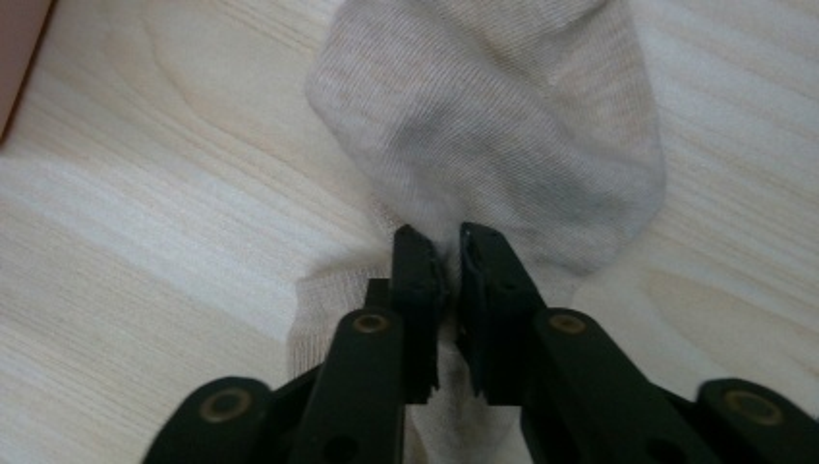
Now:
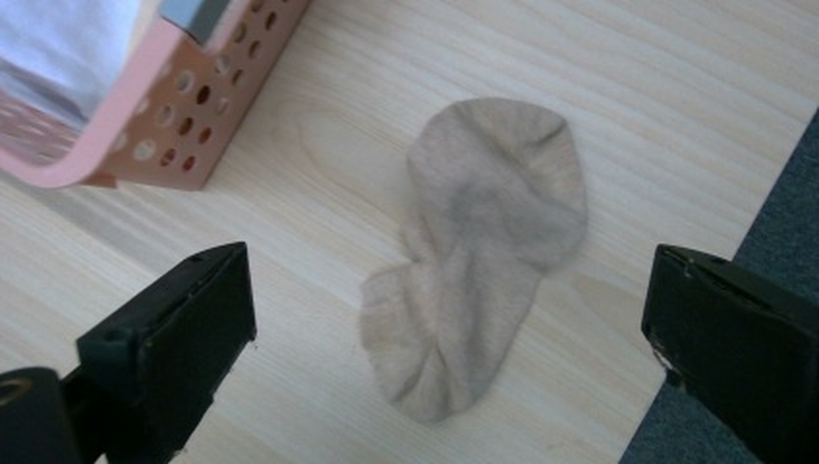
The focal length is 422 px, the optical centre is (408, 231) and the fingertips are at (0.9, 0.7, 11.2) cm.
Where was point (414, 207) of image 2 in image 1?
[356, 166]
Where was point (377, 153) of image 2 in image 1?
[290, 71]
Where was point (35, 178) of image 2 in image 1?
out of view
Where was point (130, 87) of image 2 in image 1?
out of view
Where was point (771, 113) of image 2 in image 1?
out of view
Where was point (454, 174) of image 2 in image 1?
[402, 116]
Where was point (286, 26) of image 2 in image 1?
out of view
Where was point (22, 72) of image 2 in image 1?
out of view
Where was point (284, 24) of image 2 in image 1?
out of view
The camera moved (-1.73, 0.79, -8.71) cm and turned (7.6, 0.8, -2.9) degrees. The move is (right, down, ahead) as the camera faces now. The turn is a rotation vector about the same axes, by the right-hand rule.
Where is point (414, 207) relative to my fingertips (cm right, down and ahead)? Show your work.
Same point in image 1: (356, 166)
Lens distortion: small
With the camera's turn undone = (356, 166) rotated by (-7.6, -0.8, 2.9) degrees = (353, 220)
Shift in x = 353 - 414 = -61 px
Pixels from centre = 353 - 408 = -55 px
Depth = (focal length × move right - pixels from centre × move ahead) / shift = (422 × (-1.73) - (-55) × (-8.71)) / (-61) = (-730.06 - 479.05) / (-61) = -1209.11 / (-61) = 19.8 cm
Right of the camera = (x - centre x) × depth / focal length = (414 - 408) × 19.8 / 422 = 0.3 cm
Down from the camera = (y - centre y) × depth / focal length = (207 - 231) × 19.8 / 422 = -1.1 cm
From the fingertips = (right, down, depth) - fingertips = (0.3, -1.1, 19.8) - (0.9, 0.7, 11.2) = (-0.6, -1.8, 8.6) cm
If I closed now, would that point be between the fingertips? no
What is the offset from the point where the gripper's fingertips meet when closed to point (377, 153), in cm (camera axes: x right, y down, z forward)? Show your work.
Same point in image 1: (290, 71)
Lens distortion: small
With the camera's turn undone = (290, 71) rotated by (-7.6, -0.8, 2.9) degrees = (295, 126)
Shift in x = 295 - 377 = -82 px
Pixels from centre = 295 - 408 = -113 px
Depth = (focal length × move right - pixels from centre × move ahead) / shift = (422 × (-1.73) - (-113) × (-8.71)) / (-82) = (-730.06 - 984.23) / (-82) = -1714.29 / (-82) = 20.9 cm
Right of the camera = (x - centre x) × depth / focal length = (377 - 408) × 20.9 / 422 = -1.5 cm
Down from the camera = (y - centre y) × depth / focal length = (153 - 231) × 20.9 / 422 = -3.9 cm
From the fingertips = (right, down, depth) - fingertips = (-1.5, -3.9, 20.9) - (0.9, 0.7, 11.2) = (-2.4, -4.6, 9.7) cm
If I closed now, would that point be between the fingertips? no
